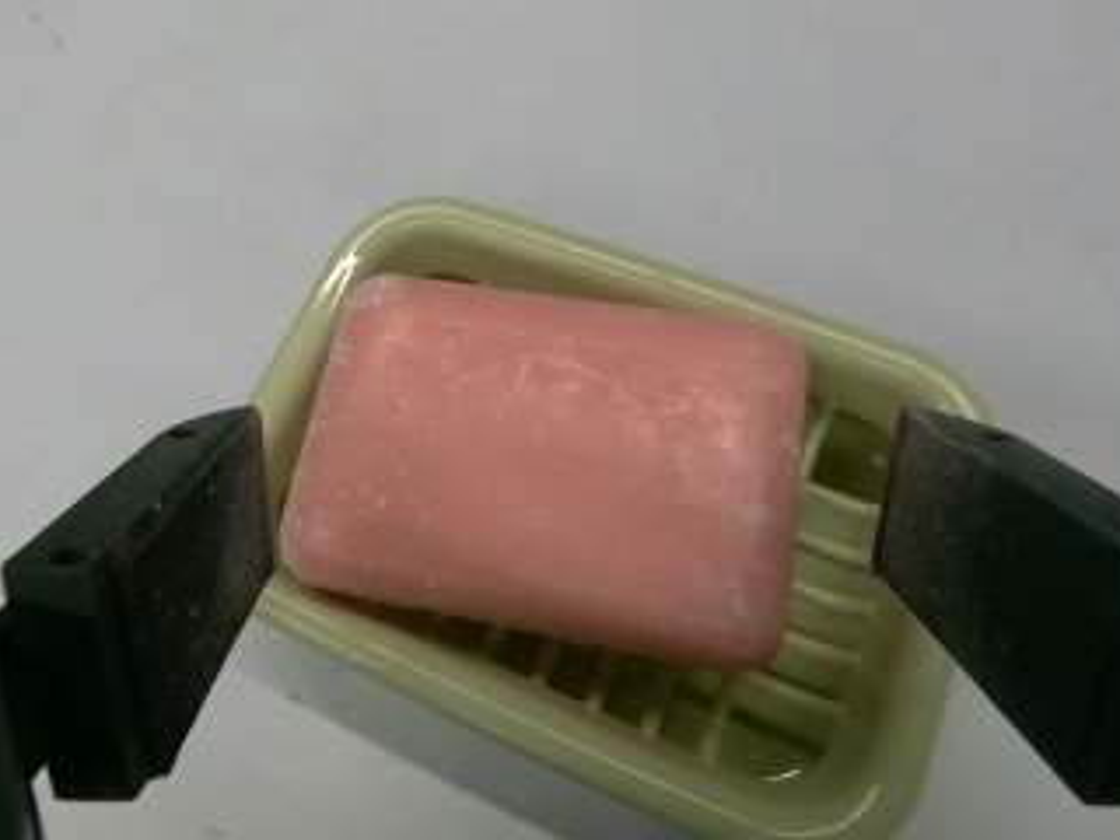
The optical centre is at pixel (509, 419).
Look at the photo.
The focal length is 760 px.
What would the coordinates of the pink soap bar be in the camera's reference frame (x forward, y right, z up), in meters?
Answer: (0.113, 0.005, -0.010)
